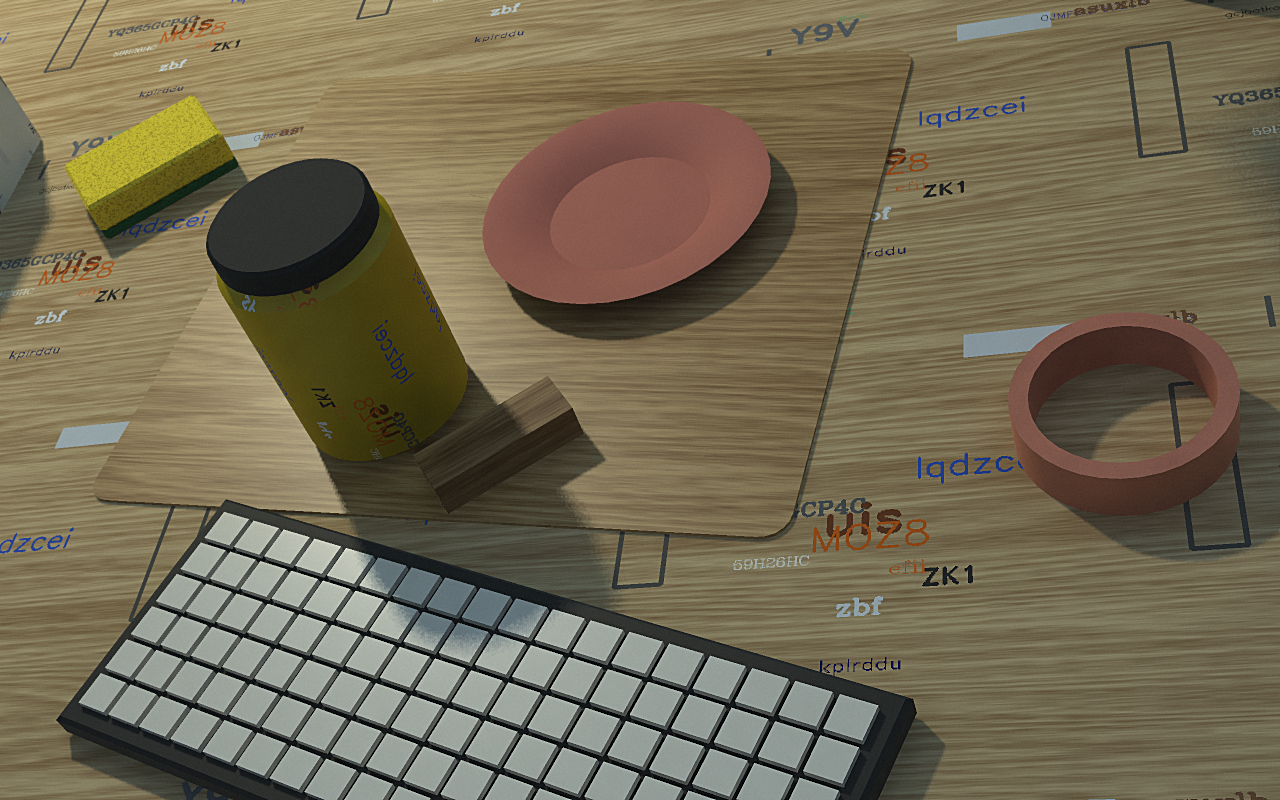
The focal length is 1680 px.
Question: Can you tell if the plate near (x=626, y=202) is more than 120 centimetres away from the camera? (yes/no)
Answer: no

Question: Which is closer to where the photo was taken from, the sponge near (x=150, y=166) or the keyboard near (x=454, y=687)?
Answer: the keyboard

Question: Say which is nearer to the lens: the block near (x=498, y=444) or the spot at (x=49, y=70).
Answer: the block near (x=498, y=444)

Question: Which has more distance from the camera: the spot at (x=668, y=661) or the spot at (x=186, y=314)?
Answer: the spot at (x=186, y=314)

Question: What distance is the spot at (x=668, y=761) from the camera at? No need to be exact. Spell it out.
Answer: sixty-four centimetres

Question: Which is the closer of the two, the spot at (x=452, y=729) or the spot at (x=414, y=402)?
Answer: the spot at (x=452, y=729)

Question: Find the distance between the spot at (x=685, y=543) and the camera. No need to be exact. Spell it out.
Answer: seventy-three centimetres

